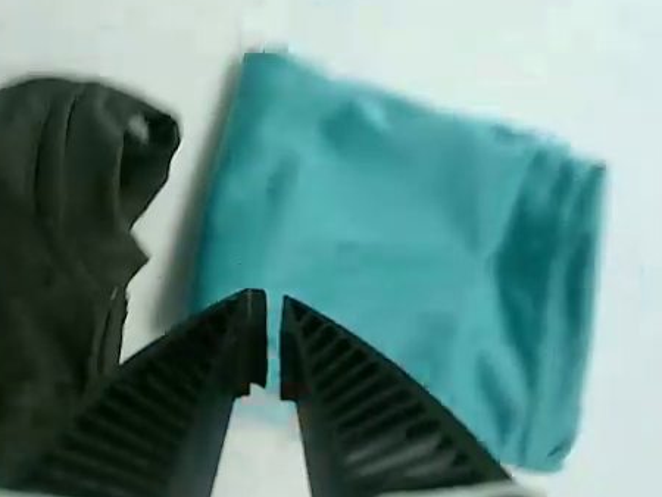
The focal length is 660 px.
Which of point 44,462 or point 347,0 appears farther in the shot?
point 347,0

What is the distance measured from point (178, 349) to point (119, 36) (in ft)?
0.646

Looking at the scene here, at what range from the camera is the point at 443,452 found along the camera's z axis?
91 mm

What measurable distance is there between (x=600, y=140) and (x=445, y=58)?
0.301 ft

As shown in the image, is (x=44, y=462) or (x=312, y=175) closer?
(x=44, y=462)

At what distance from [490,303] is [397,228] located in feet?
0.158

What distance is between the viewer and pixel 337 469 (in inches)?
3.50

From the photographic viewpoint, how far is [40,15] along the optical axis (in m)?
0.258

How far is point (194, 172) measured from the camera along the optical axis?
0.865 ft

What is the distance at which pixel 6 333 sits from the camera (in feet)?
0.717

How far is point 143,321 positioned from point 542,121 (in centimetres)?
21.4

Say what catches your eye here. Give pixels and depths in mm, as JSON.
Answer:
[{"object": "teal shirt", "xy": [406, 233], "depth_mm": 268}]

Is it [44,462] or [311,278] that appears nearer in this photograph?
[44,462]

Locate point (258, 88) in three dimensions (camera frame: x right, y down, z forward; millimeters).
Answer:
(-29, -64, 264)

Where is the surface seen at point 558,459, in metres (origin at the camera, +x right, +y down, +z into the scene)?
(0.084, 0.078, 0.254)

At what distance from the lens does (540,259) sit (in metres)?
0.281

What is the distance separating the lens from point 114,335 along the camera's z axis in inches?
9.28

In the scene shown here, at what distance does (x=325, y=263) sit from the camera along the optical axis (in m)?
0.247
